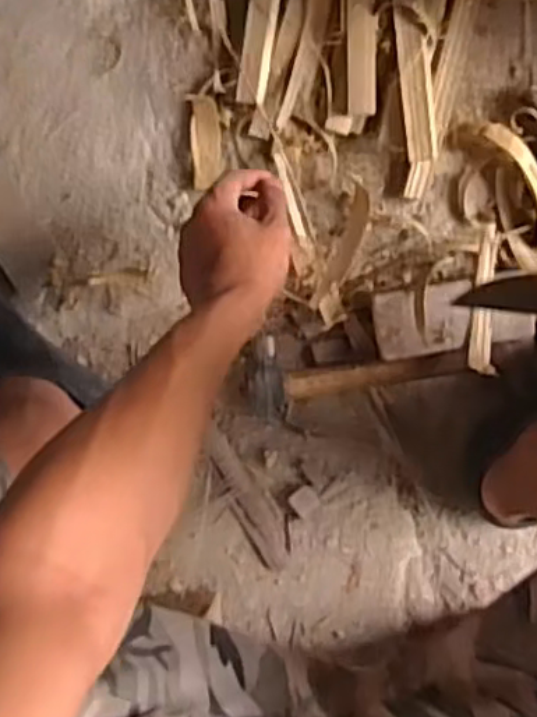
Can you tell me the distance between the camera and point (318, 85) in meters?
0.720

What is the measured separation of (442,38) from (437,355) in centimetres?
26.0

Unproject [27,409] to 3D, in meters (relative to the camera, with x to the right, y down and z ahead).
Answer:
(-0.190, 0.040, 0.680)

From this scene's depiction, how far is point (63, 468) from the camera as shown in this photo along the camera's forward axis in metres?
0.401

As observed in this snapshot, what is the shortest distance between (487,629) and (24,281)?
1.650 feet

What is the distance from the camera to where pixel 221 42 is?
2.373 feet

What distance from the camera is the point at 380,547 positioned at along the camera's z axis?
0.811 meters

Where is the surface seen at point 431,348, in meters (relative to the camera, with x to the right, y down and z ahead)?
(0.138, -0.009, 0.737)

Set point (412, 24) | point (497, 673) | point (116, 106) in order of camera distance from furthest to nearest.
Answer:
point (116, 106), point (412, 24), point (497, 673)

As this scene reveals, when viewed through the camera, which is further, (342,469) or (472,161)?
(342,469)

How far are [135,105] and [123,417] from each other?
1.334 ft

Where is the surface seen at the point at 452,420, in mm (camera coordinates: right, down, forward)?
(165, 56, 784)

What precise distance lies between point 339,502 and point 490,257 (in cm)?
26.1

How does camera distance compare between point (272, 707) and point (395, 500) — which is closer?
point (272, 707)

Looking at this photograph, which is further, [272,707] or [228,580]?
[228,580]

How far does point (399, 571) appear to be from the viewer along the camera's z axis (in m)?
0.812

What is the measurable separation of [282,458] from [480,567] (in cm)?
20.7

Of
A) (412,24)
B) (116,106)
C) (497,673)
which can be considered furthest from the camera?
(116,106)

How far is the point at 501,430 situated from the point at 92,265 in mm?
392

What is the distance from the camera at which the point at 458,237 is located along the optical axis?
0.756 metres

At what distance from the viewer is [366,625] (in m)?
0.820

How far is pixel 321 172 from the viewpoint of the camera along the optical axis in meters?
0.741

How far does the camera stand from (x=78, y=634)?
0.351 metres
